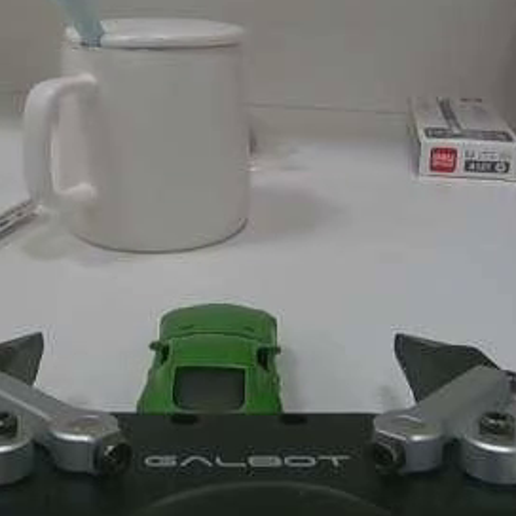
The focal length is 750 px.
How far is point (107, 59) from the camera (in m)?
0.312
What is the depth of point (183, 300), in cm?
28.6
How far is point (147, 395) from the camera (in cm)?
18.9
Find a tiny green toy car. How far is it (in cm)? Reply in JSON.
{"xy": [217, 351], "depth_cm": 19.7}
